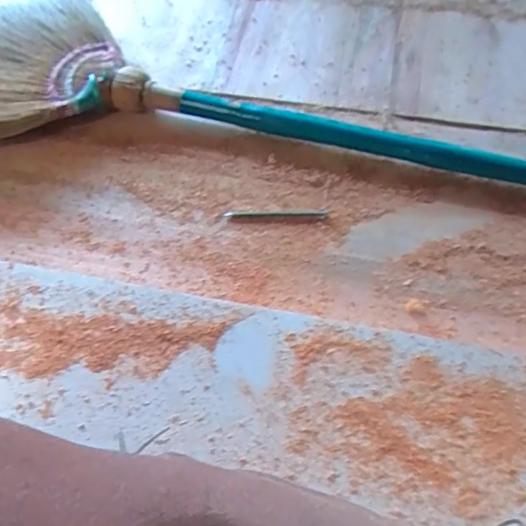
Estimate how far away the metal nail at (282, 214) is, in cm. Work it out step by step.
Opposite edges: (223, 214), (328, 213)
Real size ~ 10.4 cm
Apparent size = sqrt((328 - 223)**2 + (214 - 213)**2) = 105 px
Focal length ~ 500 px
Depth = focal length * real size / apparent size = 500 * 10.4 / 105 = 49.5 cm
